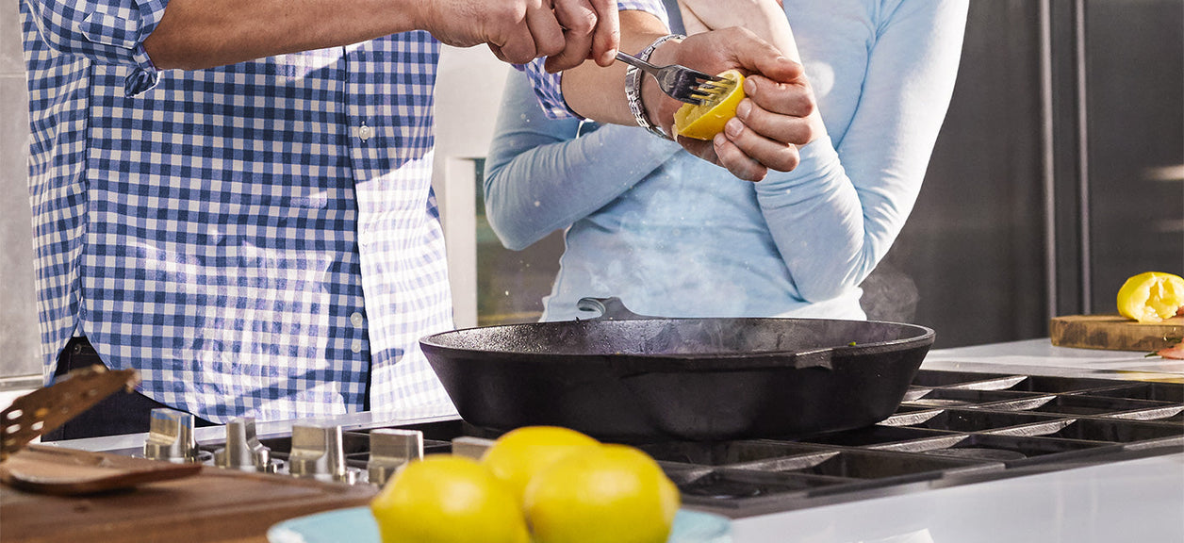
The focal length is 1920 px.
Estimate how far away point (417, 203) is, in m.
1.501
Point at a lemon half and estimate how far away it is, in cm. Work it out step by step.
Position in the image: (711, 111)
Opposite edges: (676, 135), (743, 84)
Size in the image = √((743 - 676)² + (135 - 84)²) = 84 px
Physical size ≈ 5.9 cm
Distance = focal length · physical size / size in the image = 1920 · 5.9 / 84 = 134.9 cm
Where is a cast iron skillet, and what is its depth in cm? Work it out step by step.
Position in the image: (679, 372)
Opposite edges: (437, 372), (913, 372)
Size in the image = 913 - 437 = 476 px
Physical size ≈ 26.8 cm
Distance = focal length · physical size / size in the image = 1920 · 26.8 / 476 = 108.1 cm
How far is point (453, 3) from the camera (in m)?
1.263
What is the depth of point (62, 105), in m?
1.399
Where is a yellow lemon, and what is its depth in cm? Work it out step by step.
Position in the image: (531, 453)
Opposite edges: (486, 468), (583, 435)
Size in the image = √((583 - 486)² + (468 - 435)²) = 102 px
Physical size ≈ 4.5 cm
Distance = focal length · physical size / size in the image = 1920 · 4.5 / 102 = 84.7 cm
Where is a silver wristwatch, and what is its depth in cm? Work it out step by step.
Position in the image: (637, 88)
Opposite edges: (639, 125), (653, 41)
Size in the image = √((653 - 639)² + (125 - 41)²) = 85 px
Physical size ≈ 6.5 cm
Distance = focal length · physical size / size in the image = 1920 · 6.5 / 85 = 146.8 cm
